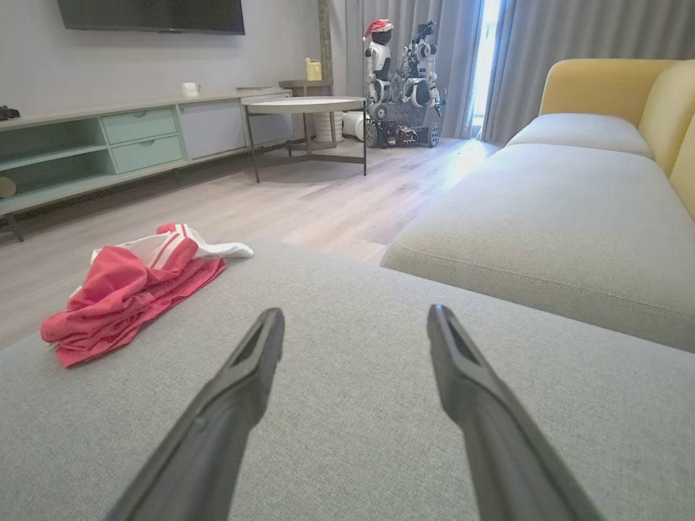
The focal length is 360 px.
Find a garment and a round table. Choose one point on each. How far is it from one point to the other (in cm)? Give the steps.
Garment: at (128, 289), depth ~ 38.4 cm
Round table: at (306, 108), depth ~ 202.5 cm
Gap across the image ~ 103.8 cm
Depth gap = 202.5 - 38.4 = 164.1 cm
Total distance = sqrt(gap across the image**2 + depth gap**2) = sqrt(103.8**2 + 164.1**2) = 194.2 cm
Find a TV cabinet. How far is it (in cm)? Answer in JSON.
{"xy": [103, 149], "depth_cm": 181.5}
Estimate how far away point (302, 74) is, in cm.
323.6
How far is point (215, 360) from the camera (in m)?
0.351
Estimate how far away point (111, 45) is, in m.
1.975
